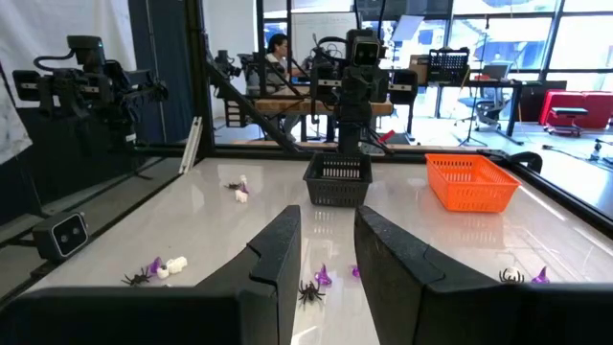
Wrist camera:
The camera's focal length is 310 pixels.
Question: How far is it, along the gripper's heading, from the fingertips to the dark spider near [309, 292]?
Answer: About 6.4 inches

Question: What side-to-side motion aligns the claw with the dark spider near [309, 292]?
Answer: Left by 0.3 inches

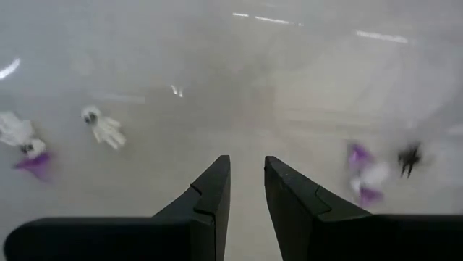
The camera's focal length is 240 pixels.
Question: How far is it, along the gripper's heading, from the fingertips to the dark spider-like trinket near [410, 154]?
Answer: About 3.7 inches

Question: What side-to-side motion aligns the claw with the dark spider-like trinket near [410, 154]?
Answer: Right by 6.0 inches

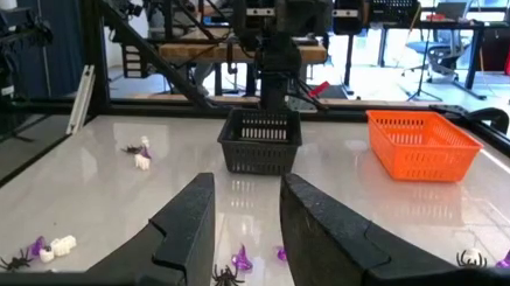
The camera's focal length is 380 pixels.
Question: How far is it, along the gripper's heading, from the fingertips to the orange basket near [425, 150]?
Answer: About 13.7 inches

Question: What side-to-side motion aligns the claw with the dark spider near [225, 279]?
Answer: Left by 0.3 inches

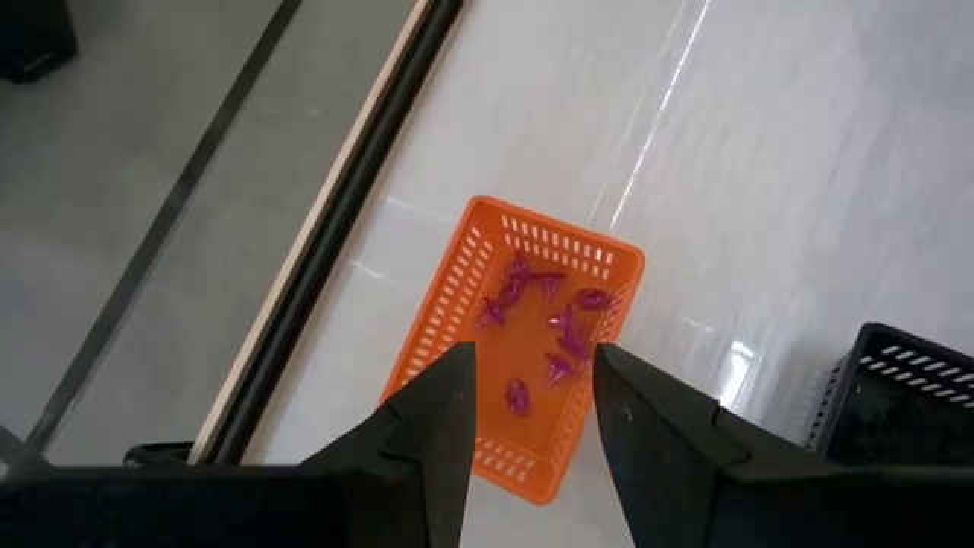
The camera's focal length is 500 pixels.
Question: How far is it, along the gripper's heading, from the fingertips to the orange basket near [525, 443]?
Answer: About 6.6 inches

